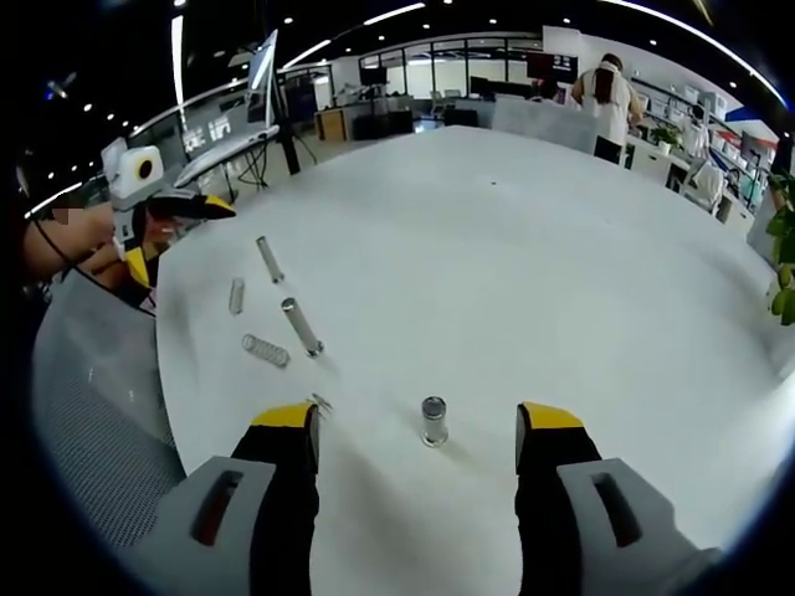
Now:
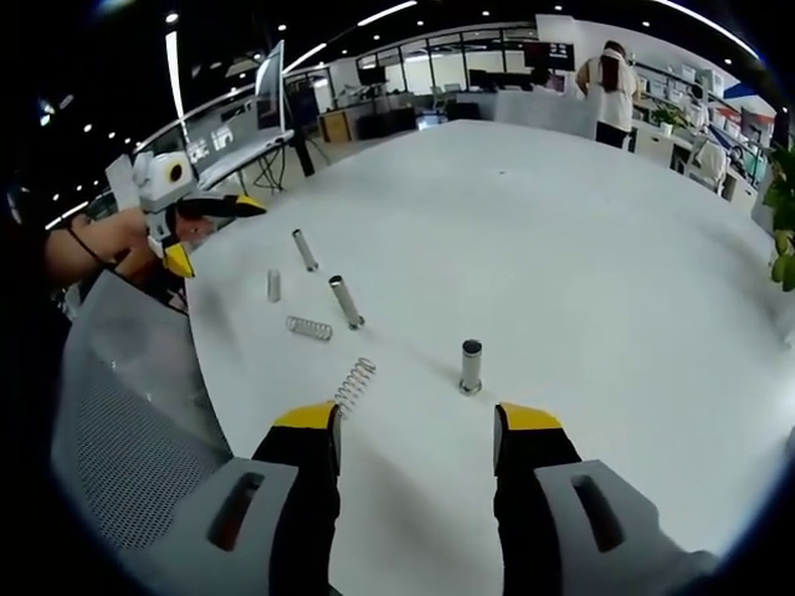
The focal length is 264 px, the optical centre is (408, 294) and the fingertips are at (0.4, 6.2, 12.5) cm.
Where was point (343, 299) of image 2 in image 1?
[298, 325]
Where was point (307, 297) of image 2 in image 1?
[269, 312]
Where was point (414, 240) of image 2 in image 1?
[391, 254]
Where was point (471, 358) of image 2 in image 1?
[433, 420]
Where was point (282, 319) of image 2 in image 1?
[240, 337]
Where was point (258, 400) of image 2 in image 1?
[215, 420]
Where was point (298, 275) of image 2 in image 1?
[263, 286]
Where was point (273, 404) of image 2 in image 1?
[226, 430]
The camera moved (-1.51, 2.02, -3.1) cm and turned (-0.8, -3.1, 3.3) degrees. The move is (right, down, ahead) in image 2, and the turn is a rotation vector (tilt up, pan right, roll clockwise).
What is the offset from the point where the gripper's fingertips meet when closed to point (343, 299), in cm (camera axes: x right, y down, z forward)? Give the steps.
Match in image 1: (298, 325)
Lens distortion: too large to triangulate
Depth ≈ 21.8 cm
Right of the camera = (x − centre x) × depth / focal length = (343 − 408) × 21.8 / 264 = -5.4 cm
Down from the camera = (y − centre y) × depth / focal length = (299 − 294) × 21.8 / 264 = 0.4 cm
From the fingertips = (right, down, depth) − fingertips = (-5.4, 0.4, 21.8) − (0.4, 6.2, 12.5) = (-5.8, -5.8, 9.3) cm
Would the fingertips close on that exact spot? no
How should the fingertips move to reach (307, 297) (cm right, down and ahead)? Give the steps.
Match in image 1: (269, 312)
Lens distortion: too large to triangulate
Depth ≈ 28.8 cm
Right of the camera ≈ -11.6 cm
Down from the camera ≈ 0.3 cm
From the fingertips = (right, down, depth) − fingertips = (-11.6, 0.3, 28.8) − (0.4, 6.2, 12.5) = (-12.0, -5.9, 16.3) cm
Would the fingertips close on that exact spot? no
